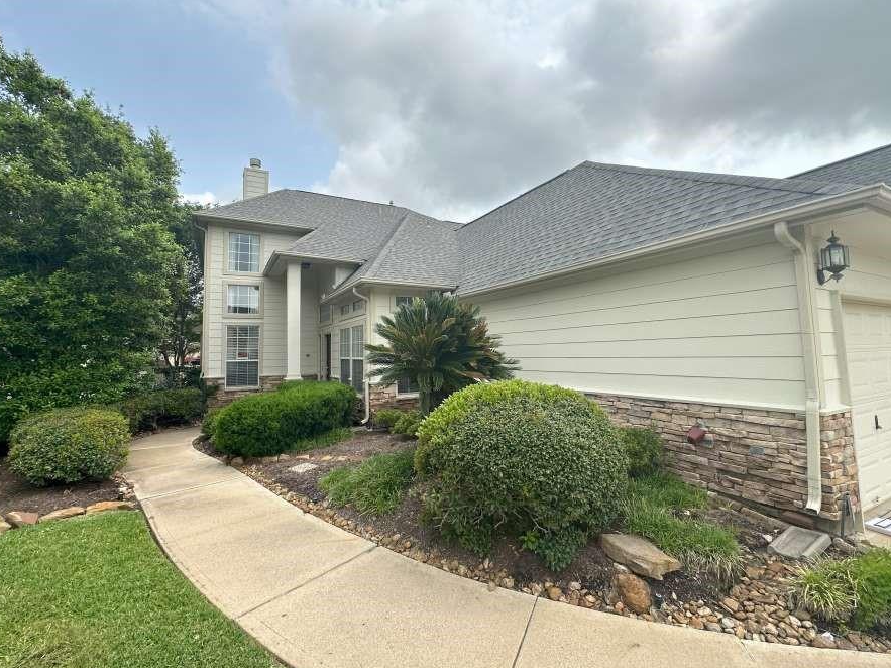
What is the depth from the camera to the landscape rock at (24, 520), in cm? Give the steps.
Edges: (5, 519), (39, 519)
Actual span across the view: about 39.9 cm
Span in the image = 39 - 5 = 34 px
Focal length: about 380 px
Depth = focal length * actual span / span in the image = 380 * 39.9 / 34 = 445.9 cm
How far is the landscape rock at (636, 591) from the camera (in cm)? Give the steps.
Edges: (633, 574), (633, 613)
Actual span across the view: about 29.4 cm
Span in the image = 613 - 574 = 39 px
Depth = focal length * actual span / span in the image = 380 * 29.4 / 39 = 286.5 cm
